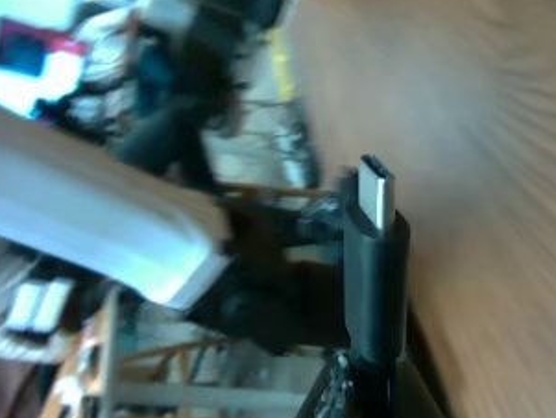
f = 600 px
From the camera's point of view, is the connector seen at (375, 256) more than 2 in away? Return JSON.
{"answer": true}
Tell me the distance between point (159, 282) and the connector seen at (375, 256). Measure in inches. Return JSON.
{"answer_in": 12.7}
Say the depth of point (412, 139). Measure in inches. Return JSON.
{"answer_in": 19.7}
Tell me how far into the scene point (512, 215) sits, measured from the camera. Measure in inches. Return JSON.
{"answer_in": 14.7}
